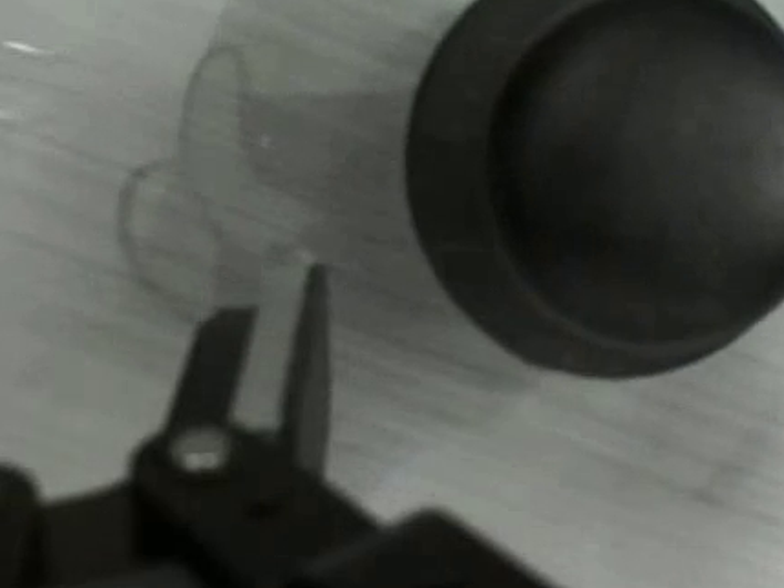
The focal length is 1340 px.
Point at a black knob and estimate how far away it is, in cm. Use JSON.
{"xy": [618, 157], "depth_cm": 17.0}
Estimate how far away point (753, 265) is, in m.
0.171
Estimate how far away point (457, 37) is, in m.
0.189
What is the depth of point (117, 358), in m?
0.221
